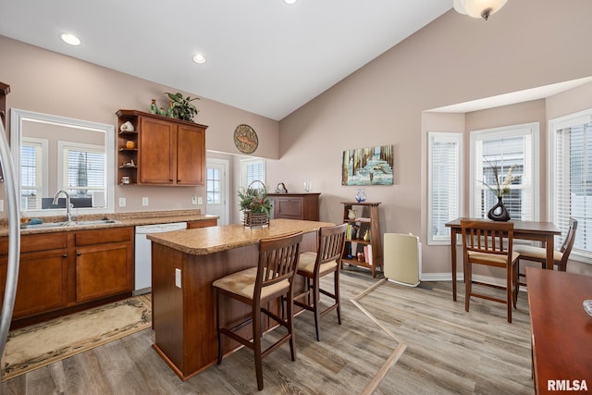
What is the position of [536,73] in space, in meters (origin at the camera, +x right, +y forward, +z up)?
(2.72, 2.97, 1.40)

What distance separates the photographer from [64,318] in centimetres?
270

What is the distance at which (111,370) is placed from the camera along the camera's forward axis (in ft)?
6.31

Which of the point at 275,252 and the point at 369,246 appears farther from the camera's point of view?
the point at 369,246

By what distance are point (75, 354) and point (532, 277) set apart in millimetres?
3264

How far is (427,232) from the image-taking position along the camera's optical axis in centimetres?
391

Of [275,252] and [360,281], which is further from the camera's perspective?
[360,281]

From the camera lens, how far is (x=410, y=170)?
391 cm

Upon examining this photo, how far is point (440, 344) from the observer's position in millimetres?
2254

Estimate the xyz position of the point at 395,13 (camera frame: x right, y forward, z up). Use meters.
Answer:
(1.28, 3.39, 2.37)

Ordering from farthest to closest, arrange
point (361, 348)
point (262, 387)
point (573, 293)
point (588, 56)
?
1. point (588, 56)
2. point (361, 348)
3. point (262, 387)
4. point (573, 293)

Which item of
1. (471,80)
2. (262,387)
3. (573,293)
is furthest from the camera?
(471,80)

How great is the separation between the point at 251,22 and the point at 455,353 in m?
3.91

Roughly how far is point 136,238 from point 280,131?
352cm

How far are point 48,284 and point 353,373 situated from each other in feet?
9.83

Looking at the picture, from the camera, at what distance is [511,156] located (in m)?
3.59

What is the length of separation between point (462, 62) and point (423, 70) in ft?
1.59

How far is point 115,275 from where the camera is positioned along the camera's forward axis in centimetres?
303

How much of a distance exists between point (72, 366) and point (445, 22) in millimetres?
5449

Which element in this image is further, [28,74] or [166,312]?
[28,74]

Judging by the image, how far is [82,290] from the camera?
2816mm

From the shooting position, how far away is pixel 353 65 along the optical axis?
4312 millimetres

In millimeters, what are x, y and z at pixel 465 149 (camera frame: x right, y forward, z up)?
(2520, 3900, 714)
